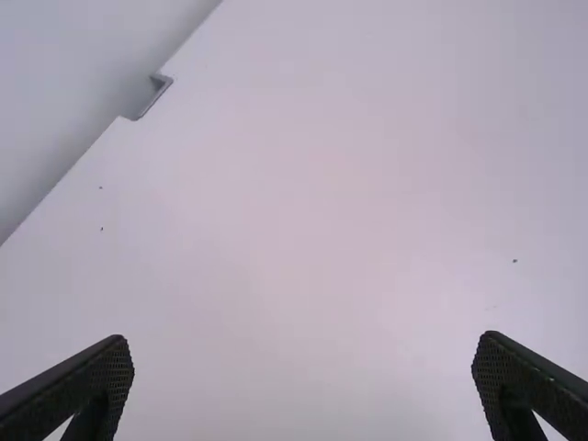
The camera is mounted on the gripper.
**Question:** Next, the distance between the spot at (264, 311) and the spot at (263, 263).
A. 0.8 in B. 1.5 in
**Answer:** B.

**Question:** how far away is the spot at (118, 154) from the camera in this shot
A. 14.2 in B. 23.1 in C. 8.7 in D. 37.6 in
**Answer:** A.

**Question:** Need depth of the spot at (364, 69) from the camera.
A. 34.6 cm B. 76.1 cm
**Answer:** A.

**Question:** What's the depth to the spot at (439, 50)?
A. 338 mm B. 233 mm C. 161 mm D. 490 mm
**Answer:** A.

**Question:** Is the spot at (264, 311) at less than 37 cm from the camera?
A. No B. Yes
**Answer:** B.

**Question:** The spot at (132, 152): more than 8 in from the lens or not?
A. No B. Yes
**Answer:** B.

